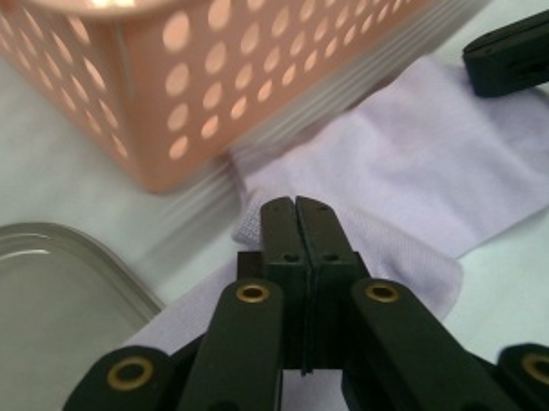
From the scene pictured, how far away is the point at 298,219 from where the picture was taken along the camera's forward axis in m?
0.101

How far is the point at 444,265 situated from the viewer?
130 mm

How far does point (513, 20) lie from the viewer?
10.30 inches

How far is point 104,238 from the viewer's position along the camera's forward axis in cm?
13.6

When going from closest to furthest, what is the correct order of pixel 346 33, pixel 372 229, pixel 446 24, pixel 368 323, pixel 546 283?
1. pixel 368 323
2. pixel 372 229
3. pixel 546 283
4. pixel 346 33
5. pixel 446 24

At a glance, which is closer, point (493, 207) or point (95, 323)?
point (95, 323)

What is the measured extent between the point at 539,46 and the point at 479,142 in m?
0.044

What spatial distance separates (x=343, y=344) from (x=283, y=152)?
3.87 inches

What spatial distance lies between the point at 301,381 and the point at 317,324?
0.029m

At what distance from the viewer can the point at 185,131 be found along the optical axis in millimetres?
130

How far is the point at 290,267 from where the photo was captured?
0.258 ft

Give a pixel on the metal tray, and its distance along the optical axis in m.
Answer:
(4, 297), 0.118 m

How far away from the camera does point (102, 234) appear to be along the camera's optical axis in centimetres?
13.6

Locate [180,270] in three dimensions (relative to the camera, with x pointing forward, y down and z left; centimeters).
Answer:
(13.4, 2.3, 3.3)

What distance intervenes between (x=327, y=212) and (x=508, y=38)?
13.6 centimetres

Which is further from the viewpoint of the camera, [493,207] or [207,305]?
[493,207]

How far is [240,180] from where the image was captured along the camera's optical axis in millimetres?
154

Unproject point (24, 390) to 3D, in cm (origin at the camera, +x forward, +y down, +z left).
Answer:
(10.6, 5.3, 7.1)
